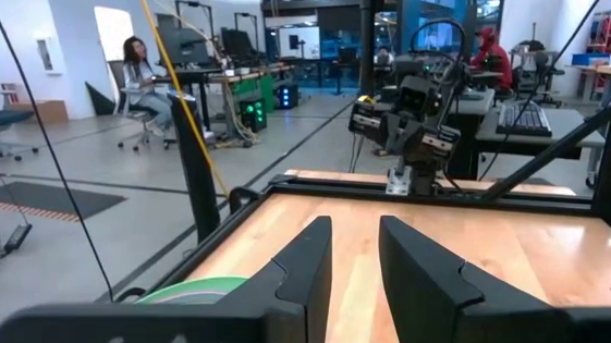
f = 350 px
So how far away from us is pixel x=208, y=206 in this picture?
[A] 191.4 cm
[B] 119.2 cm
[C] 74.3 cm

A

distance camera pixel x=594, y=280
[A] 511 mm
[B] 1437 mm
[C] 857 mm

A

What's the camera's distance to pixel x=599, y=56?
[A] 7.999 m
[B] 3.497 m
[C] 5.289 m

C

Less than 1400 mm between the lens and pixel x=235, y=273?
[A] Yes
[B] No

A

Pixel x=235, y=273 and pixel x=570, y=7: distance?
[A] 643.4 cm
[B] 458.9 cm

A

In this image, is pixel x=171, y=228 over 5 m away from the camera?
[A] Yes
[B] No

B

